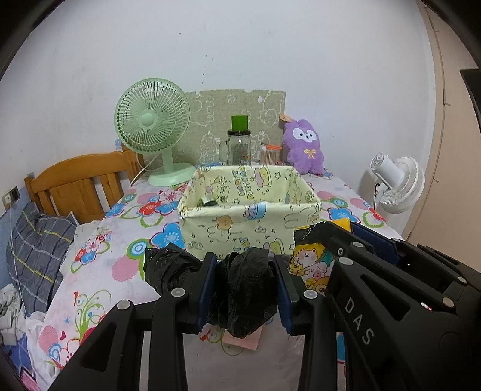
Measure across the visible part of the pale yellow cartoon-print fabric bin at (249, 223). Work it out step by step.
Actual size: about 18.8 cm
Opposite edges: (178, 214), (322, 208)
Size in the image = sqrt((322 - 178)^2 + (214 - 208)^2) = 144 px
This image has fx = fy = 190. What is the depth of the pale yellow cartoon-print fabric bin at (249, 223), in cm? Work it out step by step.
Depth = focal length * actual size / size in the image = 190 * 18.8 / 144 = 24.8 cm
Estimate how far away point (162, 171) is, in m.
0.576
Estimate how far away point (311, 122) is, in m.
0.642
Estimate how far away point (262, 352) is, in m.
0.158
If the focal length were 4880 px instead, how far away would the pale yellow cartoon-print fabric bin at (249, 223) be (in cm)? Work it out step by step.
Depth = focal length * actual size / size in the image = 4880 * 18.8 / 144 = 637.1 cm
